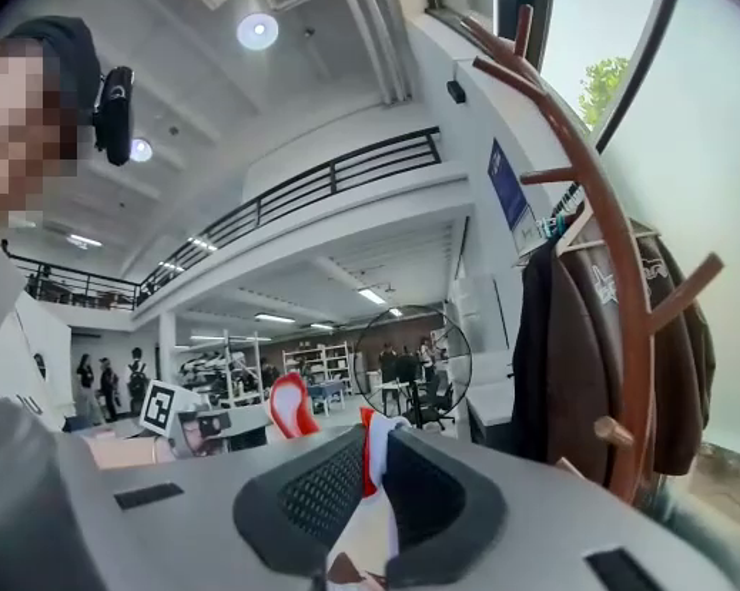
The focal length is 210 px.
Could you work out the distance between the spot at x=354, y=276 and the spot at x=255, y=210? (in cm) -> 199
Please estimate how far the spot at x=330, y=163 lies from the spot at x=364, y=131. (in cm) -> 74
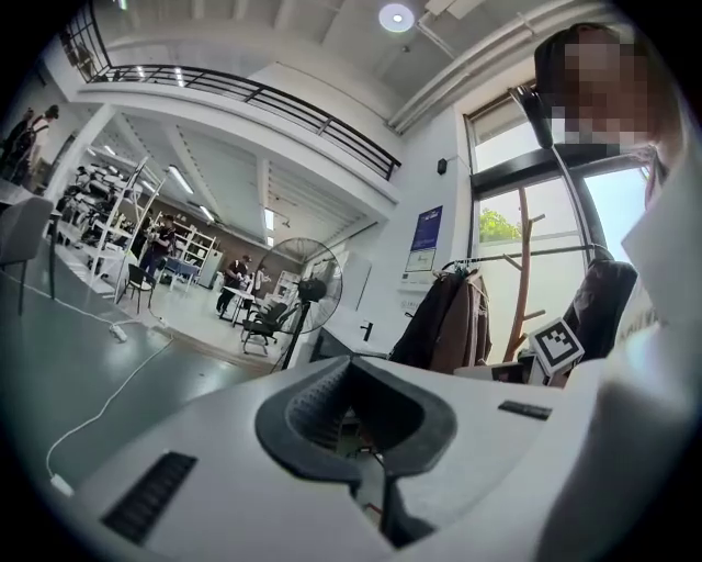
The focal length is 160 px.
Could you work out the distance between the spot at x=497, y=244 and the spot at x=420, y=144? (in cm) -> 224
Please estimate how far the spot at x=283, y=142 lies from the spot at x=302, y=224. (in cm) -> 242
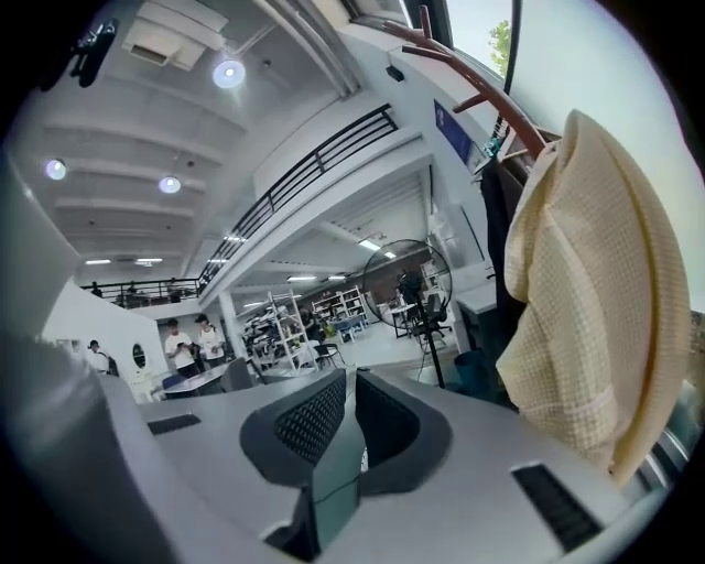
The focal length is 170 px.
Could you work out the distance between the spot at x=389, y=166 and the spot at x=224, y=292? (in cm) -> 472
Please estimate how far the spot at x=369, y=134 lies from the spot at x=291, y=226. (in cm) -> 187
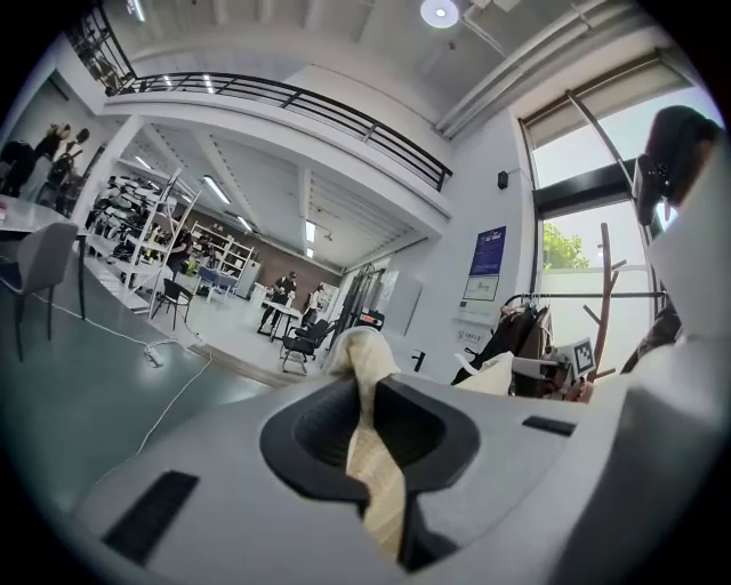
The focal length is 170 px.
Could you work out the distance between the spot at x=280, y=143 and the spot at x=465, y=233? (in cm) -> 223
Please estimate how far the spot at x=244, y=381 lies from the spot at x=459, y=225. (in cm) -> 282
